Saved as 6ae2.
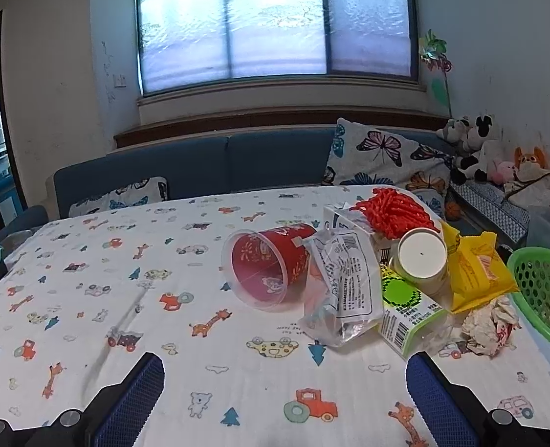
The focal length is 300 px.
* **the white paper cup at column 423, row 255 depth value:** 274 mm
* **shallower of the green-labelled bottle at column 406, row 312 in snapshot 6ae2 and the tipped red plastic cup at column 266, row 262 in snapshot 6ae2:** the green-labelled bottle
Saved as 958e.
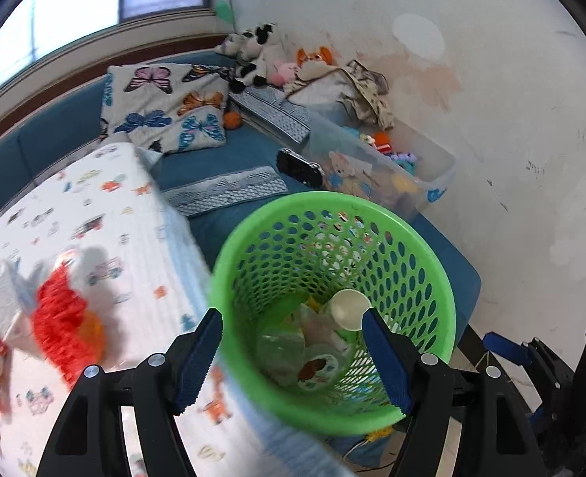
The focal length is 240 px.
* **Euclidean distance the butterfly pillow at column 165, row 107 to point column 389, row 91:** 872 mm
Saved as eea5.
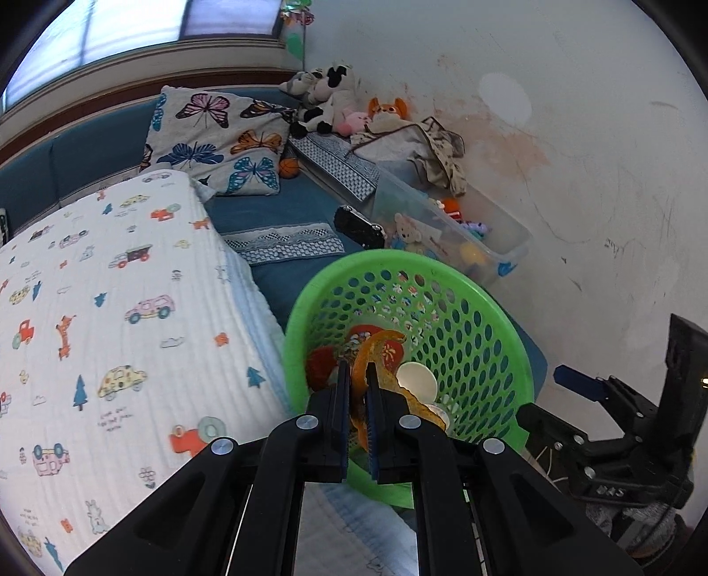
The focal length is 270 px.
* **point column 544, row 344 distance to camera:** 730 mm
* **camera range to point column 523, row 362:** 267 mm
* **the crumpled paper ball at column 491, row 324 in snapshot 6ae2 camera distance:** 228 mm
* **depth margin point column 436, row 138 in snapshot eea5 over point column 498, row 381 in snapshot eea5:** 453 mm
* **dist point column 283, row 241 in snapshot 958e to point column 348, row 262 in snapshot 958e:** 118 mm
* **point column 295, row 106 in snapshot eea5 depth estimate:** 991 mm
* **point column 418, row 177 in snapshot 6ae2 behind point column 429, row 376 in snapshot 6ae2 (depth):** 1162 mm
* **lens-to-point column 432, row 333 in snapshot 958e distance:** 239 mm
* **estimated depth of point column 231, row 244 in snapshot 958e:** 233 mm
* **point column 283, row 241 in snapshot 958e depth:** 319 mm
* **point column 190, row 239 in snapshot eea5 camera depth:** 262 mm
